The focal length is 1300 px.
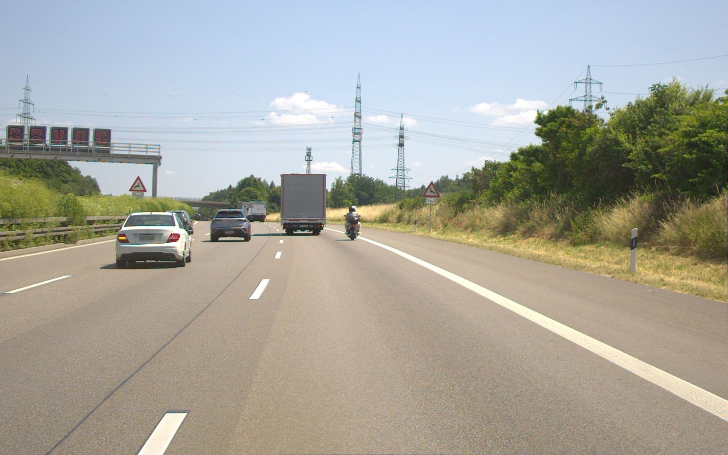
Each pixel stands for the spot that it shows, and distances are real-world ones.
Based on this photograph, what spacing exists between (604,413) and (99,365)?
17.1 feet

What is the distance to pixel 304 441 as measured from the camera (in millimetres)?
8666

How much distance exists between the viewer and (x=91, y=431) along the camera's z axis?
8756 mm

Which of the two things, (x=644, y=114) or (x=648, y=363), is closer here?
(x=648, y=363)

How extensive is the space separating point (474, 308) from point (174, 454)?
11.9 m

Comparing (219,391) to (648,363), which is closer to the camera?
(219,391)

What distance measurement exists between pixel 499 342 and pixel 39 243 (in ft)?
112

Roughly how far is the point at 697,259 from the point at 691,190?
8.74 m

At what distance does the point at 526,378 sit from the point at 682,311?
27.1ft

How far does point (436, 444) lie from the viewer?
8387 mm

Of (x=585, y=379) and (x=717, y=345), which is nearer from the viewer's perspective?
(x=585, y=379)

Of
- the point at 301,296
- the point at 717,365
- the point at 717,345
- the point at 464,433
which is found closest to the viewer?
the point at 464,433

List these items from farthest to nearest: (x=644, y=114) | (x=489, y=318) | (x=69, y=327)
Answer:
(x=644, y=114) → (x=489, y=318) → (x=69, y=327)

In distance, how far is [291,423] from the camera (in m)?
9.17

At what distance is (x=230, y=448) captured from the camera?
322 inches

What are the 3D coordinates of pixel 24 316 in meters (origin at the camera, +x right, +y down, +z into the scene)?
(-4.77, 1.32, 18.39)

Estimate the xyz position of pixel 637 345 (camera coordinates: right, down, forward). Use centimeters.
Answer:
(307, 135, 1448)

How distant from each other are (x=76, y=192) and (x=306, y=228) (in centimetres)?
1917

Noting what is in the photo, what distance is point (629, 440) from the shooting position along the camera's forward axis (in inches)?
340

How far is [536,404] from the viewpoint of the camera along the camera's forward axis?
1016 centimetres

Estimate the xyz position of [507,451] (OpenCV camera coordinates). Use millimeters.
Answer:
(915, 1423, 8163)

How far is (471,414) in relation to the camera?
379 inches

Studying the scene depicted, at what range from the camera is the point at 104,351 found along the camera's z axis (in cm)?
1367
